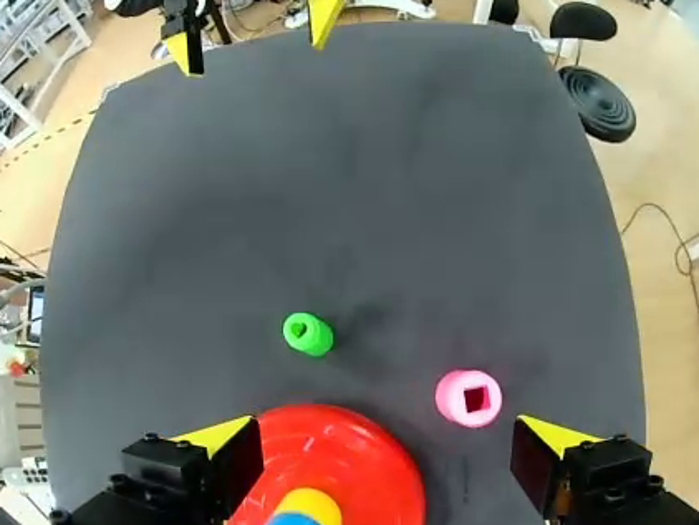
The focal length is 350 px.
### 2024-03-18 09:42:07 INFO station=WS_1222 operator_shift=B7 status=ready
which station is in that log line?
The station is WS_1222.

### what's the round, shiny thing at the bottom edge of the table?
a red plate or dish

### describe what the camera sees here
A dark grey table seen from above with a few brightly coloured objects near the bottom, black and yellow gripper parts at the edges, and a light wood-coloured floor with stools and equipment around it.

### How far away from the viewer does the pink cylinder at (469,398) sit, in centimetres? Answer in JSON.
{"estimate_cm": 20.9}

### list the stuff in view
A green cylinder, a pink cylinder with a square hole, a red dish with a yellow and blue object, yellow-tipped grippers, a dark table and black stools.

